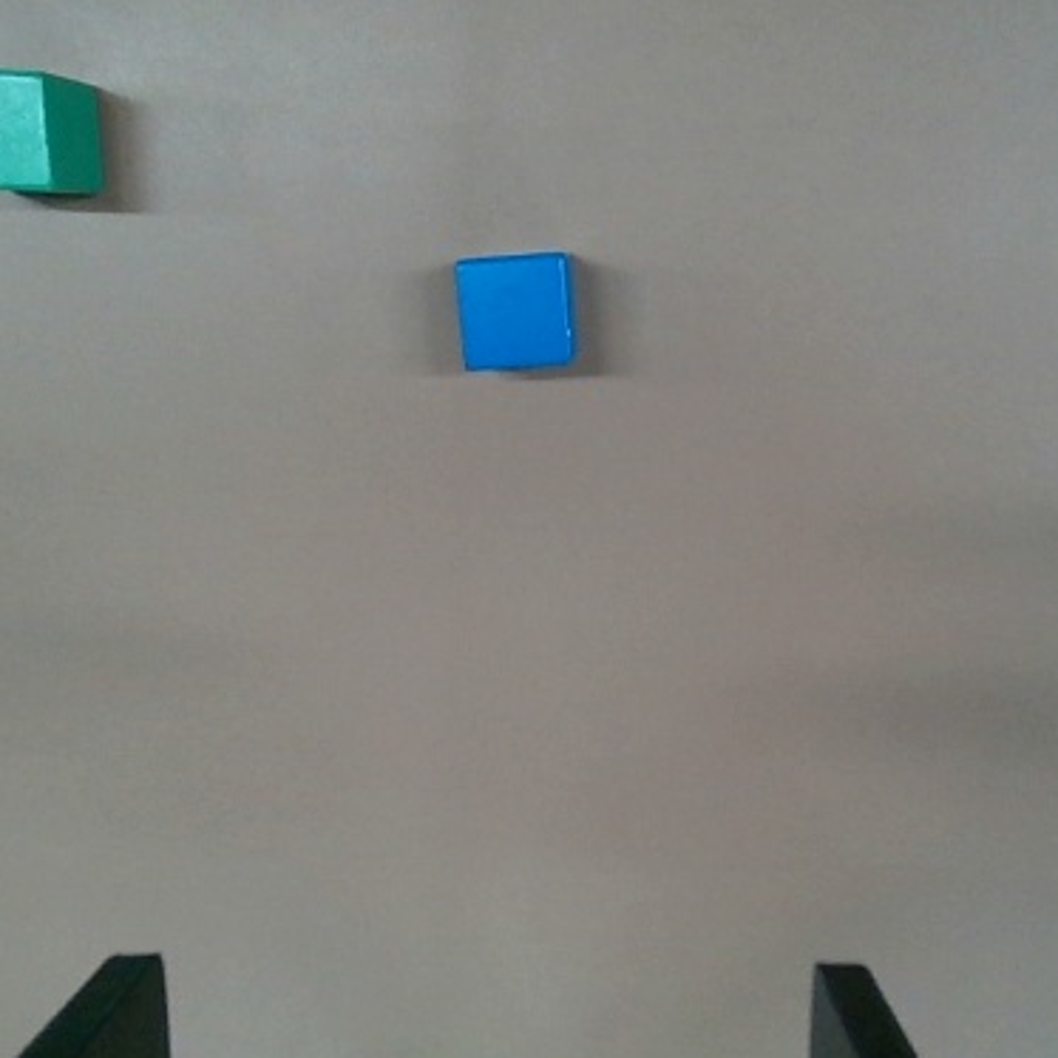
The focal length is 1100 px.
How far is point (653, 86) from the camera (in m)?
0.508
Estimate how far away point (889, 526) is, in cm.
56.5
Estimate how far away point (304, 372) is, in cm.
55.9
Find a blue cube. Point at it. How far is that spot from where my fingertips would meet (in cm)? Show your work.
Where the fingertips would meet: pixel (502, 988), depth ≈ 16.4 cm
Blue cube: pixel (520, 293), depth ≈ 49.4 cm
Forward = object depth − fingertip depth = 49.4 − 16.4 = 33.0 cm
Right of the fingertips ≈ -1.4 cm
Down from the fingertips ≈ -19.3 cm
Total distance = √(forward² + right² + down²) = √(33.0² + (-1.4)² + (-19.3)²) = 38.3 cm
